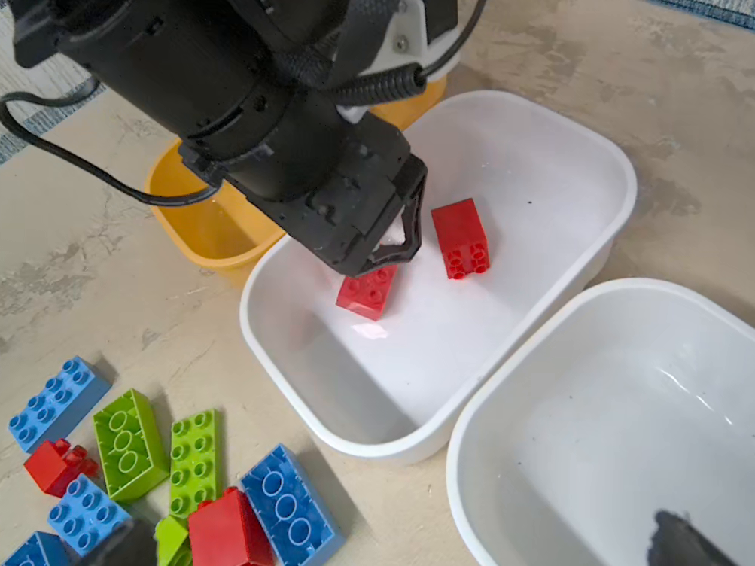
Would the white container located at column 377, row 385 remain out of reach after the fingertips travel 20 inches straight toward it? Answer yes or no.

No.

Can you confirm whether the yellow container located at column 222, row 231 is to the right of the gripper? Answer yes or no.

No.

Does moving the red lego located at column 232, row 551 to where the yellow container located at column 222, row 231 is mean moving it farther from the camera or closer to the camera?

Farther.

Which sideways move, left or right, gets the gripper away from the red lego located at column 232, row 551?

Right.

